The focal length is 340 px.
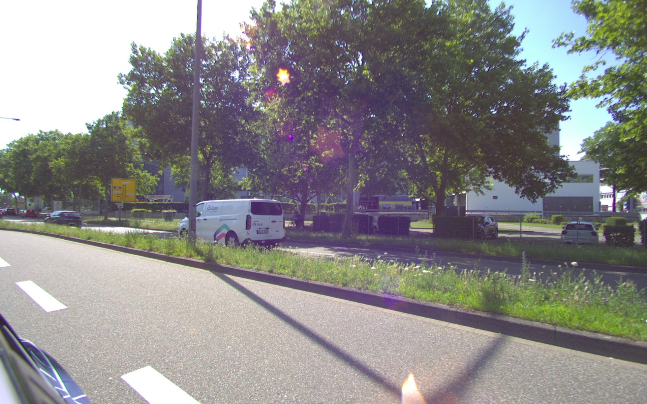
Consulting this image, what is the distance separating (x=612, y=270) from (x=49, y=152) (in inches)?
2607

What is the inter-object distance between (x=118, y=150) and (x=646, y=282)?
4710cm

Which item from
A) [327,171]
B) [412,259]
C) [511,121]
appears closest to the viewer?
[412,259]

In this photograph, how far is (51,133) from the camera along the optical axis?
206 ft

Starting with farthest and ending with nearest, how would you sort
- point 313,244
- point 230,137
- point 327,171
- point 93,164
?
point 93,164 > point 327,171 > point 230,137 > point 313,244

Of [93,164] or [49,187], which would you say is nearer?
[93,164]

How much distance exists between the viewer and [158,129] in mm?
22321

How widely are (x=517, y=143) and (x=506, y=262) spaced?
42.7 feet

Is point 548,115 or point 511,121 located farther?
point 548,115

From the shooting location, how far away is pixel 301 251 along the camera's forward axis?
1288cm

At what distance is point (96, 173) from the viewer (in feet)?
133

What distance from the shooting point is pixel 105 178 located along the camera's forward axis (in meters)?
41.3

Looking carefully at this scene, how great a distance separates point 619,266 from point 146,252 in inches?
531

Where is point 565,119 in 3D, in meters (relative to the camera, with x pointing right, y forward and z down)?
(15.83, 21.52, -5.10)

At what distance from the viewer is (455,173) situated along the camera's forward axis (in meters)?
20.3

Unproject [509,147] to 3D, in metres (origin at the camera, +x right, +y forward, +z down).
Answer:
(12.72, 22.45, -3.49)

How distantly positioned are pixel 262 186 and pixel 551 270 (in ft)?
88.8

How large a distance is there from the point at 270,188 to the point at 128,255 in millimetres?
28015

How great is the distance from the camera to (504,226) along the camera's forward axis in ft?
63.1

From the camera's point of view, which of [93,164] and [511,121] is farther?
[93,164]

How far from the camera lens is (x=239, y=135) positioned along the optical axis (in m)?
25.9

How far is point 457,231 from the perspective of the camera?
21.1 meters

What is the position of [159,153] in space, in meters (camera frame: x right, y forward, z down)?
(-12.53, 26.49, -3.66)
